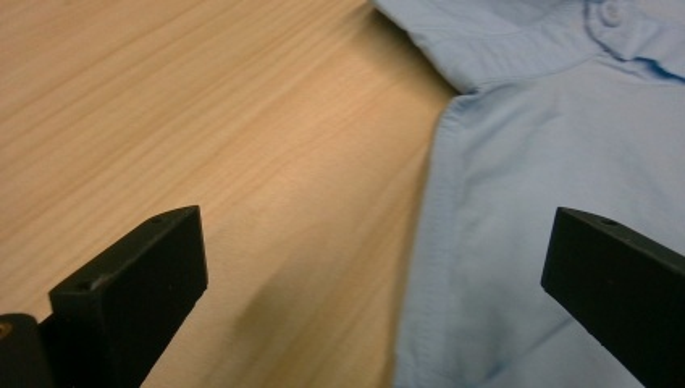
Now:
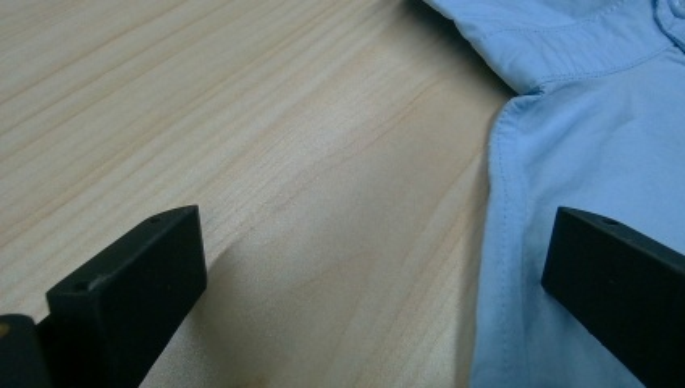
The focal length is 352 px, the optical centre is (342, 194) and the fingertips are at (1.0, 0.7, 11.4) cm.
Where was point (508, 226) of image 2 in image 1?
[442, 202]
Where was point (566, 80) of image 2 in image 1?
[500, 81]
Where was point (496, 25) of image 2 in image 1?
[444, 34]
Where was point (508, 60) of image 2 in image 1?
[451, 65]
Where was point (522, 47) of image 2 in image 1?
[464, 54]
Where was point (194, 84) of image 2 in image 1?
[190, 85]
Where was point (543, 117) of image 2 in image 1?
[483, 113]
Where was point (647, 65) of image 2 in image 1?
[578, 68]
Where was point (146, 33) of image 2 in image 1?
[151, 41]
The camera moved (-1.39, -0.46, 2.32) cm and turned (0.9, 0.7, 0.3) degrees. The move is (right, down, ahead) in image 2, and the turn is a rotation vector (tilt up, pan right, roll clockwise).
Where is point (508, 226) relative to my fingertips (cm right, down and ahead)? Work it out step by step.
Same point in image 1: (442, 202)
Lens distortion: small
Without the rotation = (442, 202) rotated by (-0.9, -0.7, -0.3) degrees = (437, 207)
Shift in x = 437 - 508 = -71 px
Pixels from centre = 437 - 342 = 95 px
Depth = (focal length × move right - pixels from centre × move ahead) / shift = (352 × (-1.39) - 95 × 2.32) / (-71) = (-489.28 - 220.4) / (-71) = -709.68 / (-71) = 10.0 cm
Right of the camera = (x - centre x) × depth / focal length = (508 - 342) × 10.0 / 352 = 4.7 cm
Down from the camera = (y - centre y) × depth / focal length = (226 - 194) × 10.0 / 352 = 0.9 cm
From the fingertips = (right, down, depth) - fingertips = (4.7, 0.9, 10.0) - (1.0, 0.7, 11.4) = (3.7, 0.2, -1.4) cm
If I closed now, would that point be between the fingertips? maybe
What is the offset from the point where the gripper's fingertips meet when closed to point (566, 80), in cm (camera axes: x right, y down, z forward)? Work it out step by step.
Same point in image 1: (500, 81)
Lens distortion: small
Without the rotation = (500, 81) rotated by (-0.9, -0.7, -0.3) degrees = (494, 87)
Shift in x = 494 - 566 = -72 px
Pixels from centre = 494 - 342 = 152 px
Depth = (focal length × move right - pixels from centre × move ahead) / shift = (352 × (-1.39) - 152 × 2.32) / (-72) = (-489.28 - 352.64) / (-72) = -841.92 / (-72) = 11.7 cm
Right of the camera = (x - centre x) × depth / focal length = (566 - 342) × 11.7 / 352 = 7.4 cm
Down from the camera = (y - centre y) × depth / focal length = (80 - 194) × 11.7 / 352 = -3.8 cm
From the fingertips = (right, down, depth) - fingertips = (7.4, -3.8, 11.7) - (1.0, 0.7, 11.4) = (6.4, -4.5, 0.3) cm
If I closed now, would that point be between the fingertips? no
